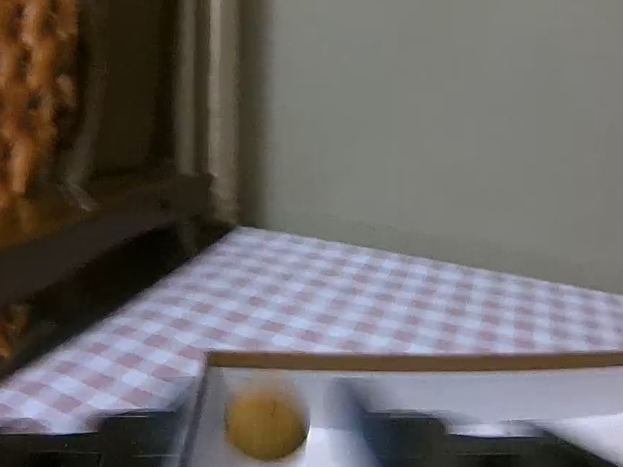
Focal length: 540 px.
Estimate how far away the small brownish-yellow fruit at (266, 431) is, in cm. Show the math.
Actual size ≈ 2.1 cm
Edges: (264, 385), (268, 461)
Size in the image = sqrt((268 - 264)^2 + (461 - 385)^2) = 76 px
Depth = focal length * actual size / size in the image = 540 * 2.1 / 76 = 14.9 cm
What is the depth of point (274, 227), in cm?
65.4
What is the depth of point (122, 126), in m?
0.515
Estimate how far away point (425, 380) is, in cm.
26.5
